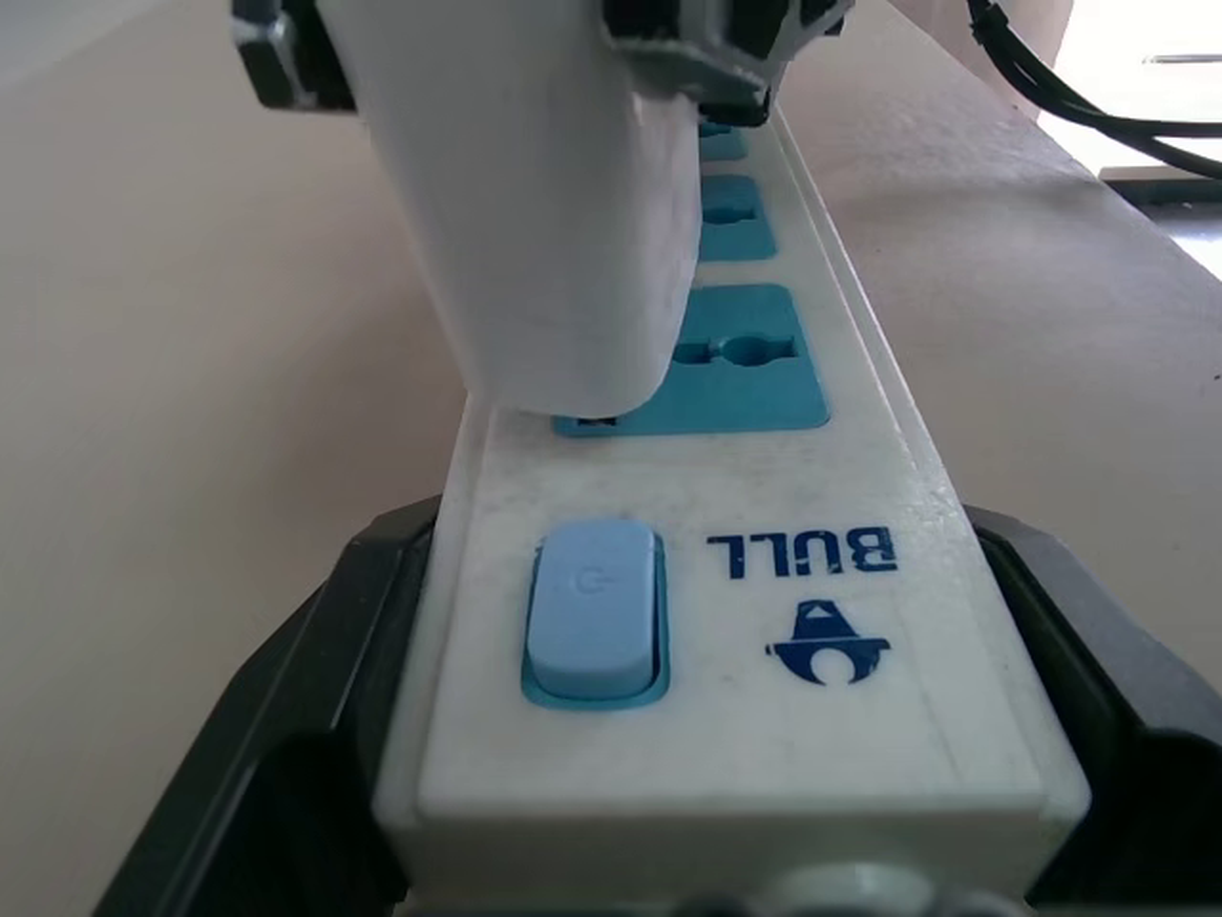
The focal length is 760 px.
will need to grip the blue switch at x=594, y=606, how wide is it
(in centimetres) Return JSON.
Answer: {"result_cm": 1.2}
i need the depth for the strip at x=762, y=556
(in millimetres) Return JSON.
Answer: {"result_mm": 73}
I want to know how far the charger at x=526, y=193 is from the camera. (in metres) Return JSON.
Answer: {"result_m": 0.060}
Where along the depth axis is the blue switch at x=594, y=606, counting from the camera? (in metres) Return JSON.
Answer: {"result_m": 0.067}
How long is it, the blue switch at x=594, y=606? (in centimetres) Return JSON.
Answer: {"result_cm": 1.8}
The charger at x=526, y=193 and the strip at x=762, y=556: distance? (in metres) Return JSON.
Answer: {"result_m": 0.040}
